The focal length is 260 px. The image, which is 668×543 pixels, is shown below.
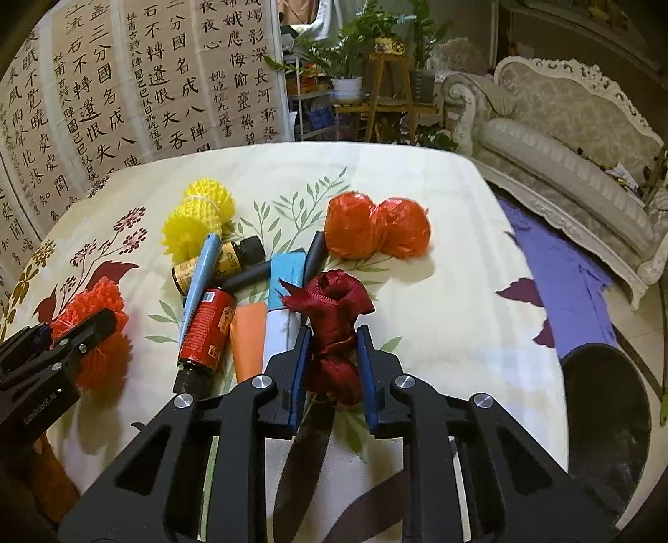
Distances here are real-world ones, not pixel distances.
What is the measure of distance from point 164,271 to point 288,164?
20.1 cm

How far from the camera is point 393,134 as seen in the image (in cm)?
127.4

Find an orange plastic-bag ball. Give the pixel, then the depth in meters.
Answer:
(376, 230), 0.171 meters

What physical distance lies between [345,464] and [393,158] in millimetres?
327

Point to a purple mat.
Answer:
[572, 276]

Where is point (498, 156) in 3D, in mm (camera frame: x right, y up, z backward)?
(964, 668, -1189)

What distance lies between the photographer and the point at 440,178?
270 mm

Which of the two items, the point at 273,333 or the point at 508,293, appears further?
the point at 508,293

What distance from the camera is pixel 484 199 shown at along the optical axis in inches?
9.55

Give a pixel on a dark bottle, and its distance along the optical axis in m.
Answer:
(221,265), 0.171 m

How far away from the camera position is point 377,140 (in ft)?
4.19

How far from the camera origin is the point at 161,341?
14.7 centimetres

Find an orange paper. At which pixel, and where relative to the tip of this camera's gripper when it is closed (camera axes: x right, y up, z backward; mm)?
[249,343], offset (-47, -3, 0)

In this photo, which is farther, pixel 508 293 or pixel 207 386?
pixel 508 293

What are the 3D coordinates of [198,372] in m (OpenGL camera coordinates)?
(-0.075, -0.056, -0.118)

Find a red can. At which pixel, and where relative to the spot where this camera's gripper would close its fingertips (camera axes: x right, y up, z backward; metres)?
[207, 330], offset (-0.074, 0.002, -0.002)

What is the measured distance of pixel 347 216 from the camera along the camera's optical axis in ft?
0.53

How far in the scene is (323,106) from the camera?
1301 millimetres

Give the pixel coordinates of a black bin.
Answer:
(606, 422)

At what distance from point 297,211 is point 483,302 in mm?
177

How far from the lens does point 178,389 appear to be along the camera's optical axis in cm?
10.9

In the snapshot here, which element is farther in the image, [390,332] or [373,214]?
[373,214]

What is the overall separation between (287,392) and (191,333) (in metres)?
0.08
